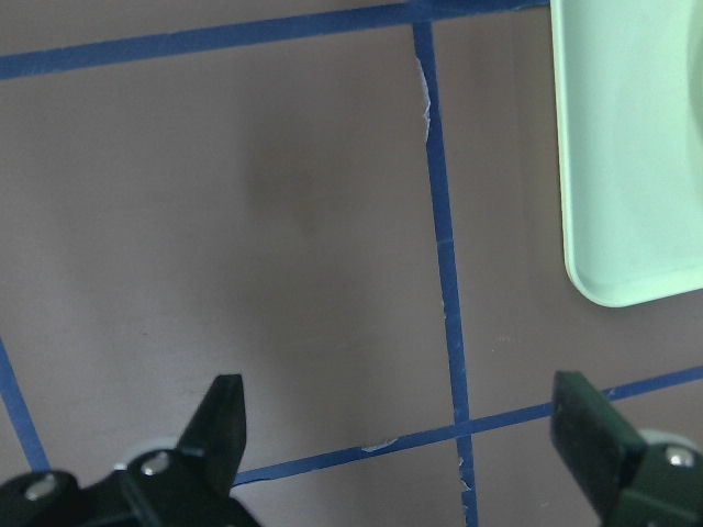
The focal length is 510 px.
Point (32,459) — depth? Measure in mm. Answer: 278
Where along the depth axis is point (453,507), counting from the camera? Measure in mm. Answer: 331
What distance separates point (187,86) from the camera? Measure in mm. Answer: 242
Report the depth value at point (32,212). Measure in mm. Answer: 246
